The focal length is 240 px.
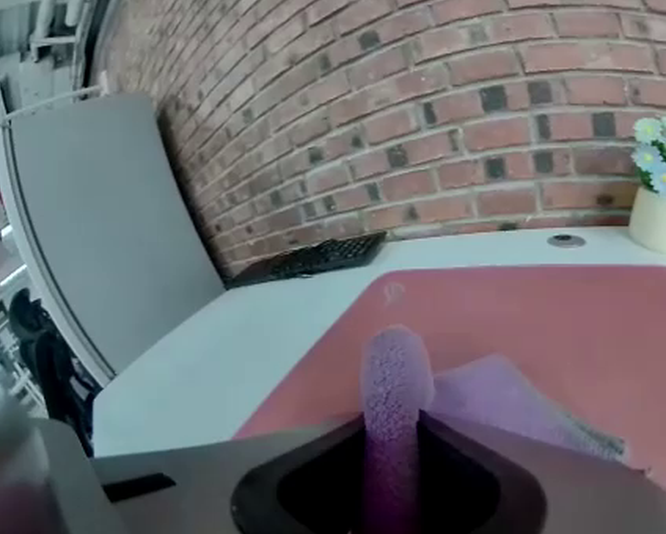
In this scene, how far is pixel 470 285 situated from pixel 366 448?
0.22 metres

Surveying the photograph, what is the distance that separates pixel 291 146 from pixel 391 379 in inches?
23.21

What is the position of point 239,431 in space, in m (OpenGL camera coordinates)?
(-0.087, -0.135, -0.177)

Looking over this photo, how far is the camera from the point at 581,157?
0.24m

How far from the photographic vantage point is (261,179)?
2.171 feet

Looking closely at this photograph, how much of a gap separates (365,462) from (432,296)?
201mm

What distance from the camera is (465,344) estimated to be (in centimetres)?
16.4

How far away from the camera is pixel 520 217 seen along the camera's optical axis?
339 mm

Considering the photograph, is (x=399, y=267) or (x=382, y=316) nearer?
(x=382, y=316)

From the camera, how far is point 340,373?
198 millimetres

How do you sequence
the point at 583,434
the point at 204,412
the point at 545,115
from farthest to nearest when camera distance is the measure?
the point at 545,115 > the point at 204,412 > the point at 583,434

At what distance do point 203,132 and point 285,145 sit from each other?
367mm

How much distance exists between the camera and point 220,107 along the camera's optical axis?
24.83 inches

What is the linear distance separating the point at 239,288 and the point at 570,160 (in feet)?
2.47

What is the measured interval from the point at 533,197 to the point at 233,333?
55.4 centimetres

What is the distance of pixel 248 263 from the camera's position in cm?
88.6

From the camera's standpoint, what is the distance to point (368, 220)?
53.0cm

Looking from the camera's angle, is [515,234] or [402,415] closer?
[402,415]

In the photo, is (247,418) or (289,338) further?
(289,338)

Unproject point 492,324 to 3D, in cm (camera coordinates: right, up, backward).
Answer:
(13.6, -4.9, -17.0)

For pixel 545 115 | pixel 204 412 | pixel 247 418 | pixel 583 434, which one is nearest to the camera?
pixel 583 434

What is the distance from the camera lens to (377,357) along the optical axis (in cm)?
9.8

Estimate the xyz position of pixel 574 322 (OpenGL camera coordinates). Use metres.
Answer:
(0.191, -0.042, -0.125)
